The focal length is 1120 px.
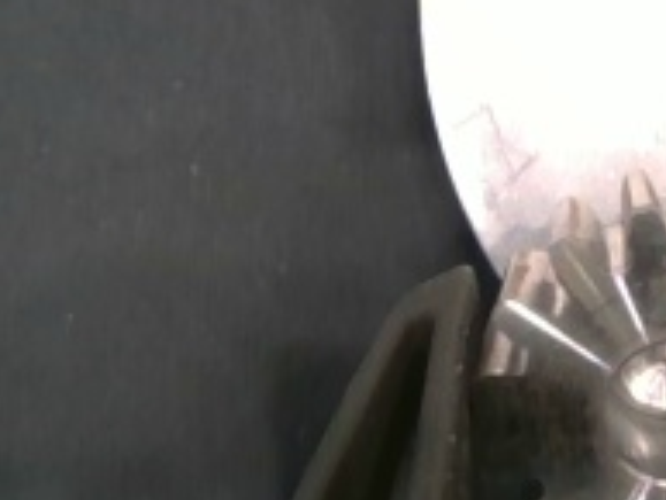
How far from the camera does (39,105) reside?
171 millimetres

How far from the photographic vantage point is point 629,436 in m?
0.11

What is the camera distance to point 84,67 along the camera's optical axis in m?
0.17

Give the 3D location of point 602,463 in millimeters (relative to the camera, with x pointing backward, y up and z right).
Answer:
(-109, -21, 27)

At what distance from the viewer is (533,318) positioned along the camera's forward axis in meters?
0.11

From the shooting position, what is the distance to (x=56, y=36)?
0.17 m

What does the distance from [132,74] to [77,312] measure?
1.44 inches

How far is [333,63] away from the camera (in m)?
0.16

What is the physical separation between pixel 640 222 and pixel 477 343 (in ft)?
0.07

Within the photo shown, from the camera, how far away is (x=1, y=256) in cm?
17.8

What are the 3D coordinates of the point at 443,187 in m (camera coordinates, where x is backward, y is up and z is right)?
(-0.158, 0.009, 0.016)

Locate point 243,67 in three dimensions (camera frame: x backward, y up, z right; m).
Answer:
(-0.162, 0.025, -0.011)

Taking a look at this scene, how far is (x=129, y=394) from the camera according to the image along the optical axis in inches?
7.00

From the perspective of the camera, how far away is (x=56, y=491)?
0.18 m
